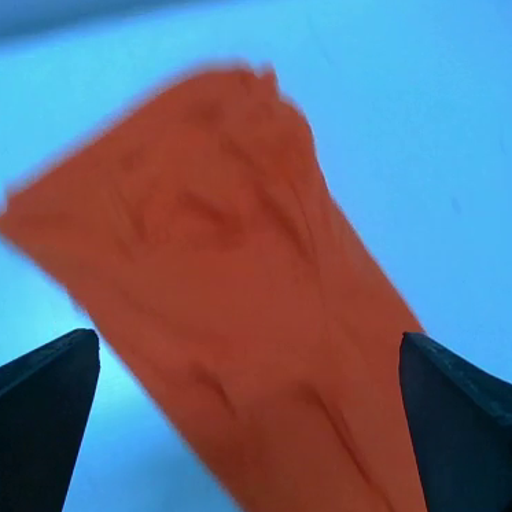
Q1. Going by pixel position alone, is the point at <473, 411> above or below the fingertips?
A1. below

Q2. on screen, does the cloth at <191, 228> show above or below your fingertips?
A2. above

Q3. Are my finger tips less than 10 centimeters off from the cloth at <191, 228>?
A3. no

